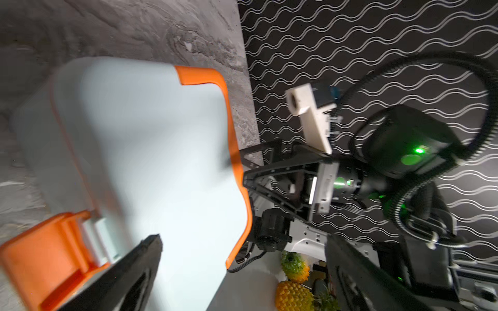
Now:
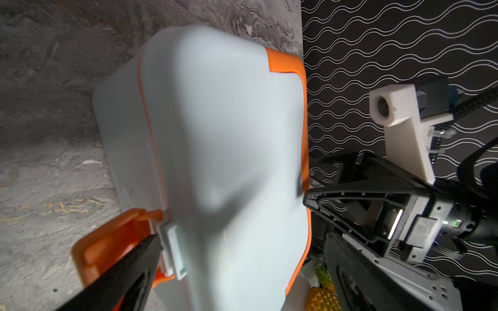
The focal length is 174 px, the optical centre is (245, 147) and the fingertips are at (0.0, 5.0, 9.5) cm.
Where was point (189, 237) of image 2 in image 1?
[117, 225]
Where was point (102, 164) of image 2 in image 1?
[23, 184]
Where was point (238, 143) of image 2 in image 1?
[153, 146]
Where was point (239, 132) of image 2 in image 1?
[153, 137]
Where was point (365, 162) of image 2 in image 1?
[295, 146]
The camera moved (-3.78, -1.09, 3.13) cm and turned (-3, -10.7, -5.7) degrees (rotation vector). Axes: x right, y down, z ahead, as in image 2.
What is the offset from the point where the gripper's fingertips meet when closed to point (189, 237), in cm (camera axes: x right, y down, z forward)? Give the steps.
Same point in image 1: (117, 225)
Lens distortion: small
With the camera's turn undone = (117, 225) rotated by (3, 10.7, 5.7) degrees = (158, 197)
Disparity in y = 197 - 237 = -40 px
Pixels from centre = 197 - 147 = 50 px
Depth = (focal length * move down - pixels from centre * move ahead) / disparity = (174 * (-1.09) - 50 * 3.13) / (-40) = (-189.66 - 156.5) / (-40) = -346.16 / (-40) = 8.7 cm
Right of the camera ~ -2.8 cm
Down from the camera ~ 4.2 cm
Offset = (right, down, depth) - fingertips = (-2.8, 4.2, 8.7) - (0.0, 5.0, 9.5) = (-2.8, -0.8, -0.8) cm
Would closing now pinch that exact spot? maybe
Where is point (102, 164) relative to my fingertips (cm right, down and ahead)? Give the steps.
Same point in image 1: (23, 184)
Lens distortion: small
With the camera's turn undone = (23, 184) rotated by (3, 10.7, 5.7) degrees = (92, 152)
Disparity in y = 152 - 164 = -12 px
Pixels from centre = 152 - 147 = 5 px
Depth = (focal length * move down - pixels from centre * move ahead) / disparity = (174 * (-1.09) - 5 * 3.13) / (-12) = (-189.66 - 15.65) / (-12) = -205.31 / (-12) = 17.1 cm
Right of the camera = (x - centre x) * depth / focal length = (102 - 245) * 17.1 / 174 = -14.1 cm
Down from the camera = (y - centre y) * depth / focal length = (164 - 147) * 17.1 / 174 = 1.7 cm
Offset = (right, down, depth) - fingertips = (-14.1, 1.7, 17.1) - (0.0, 5.0, 9.5) = (-14.1, -3.3, 7.6) cm
Would closing now pinch that exact spot? no
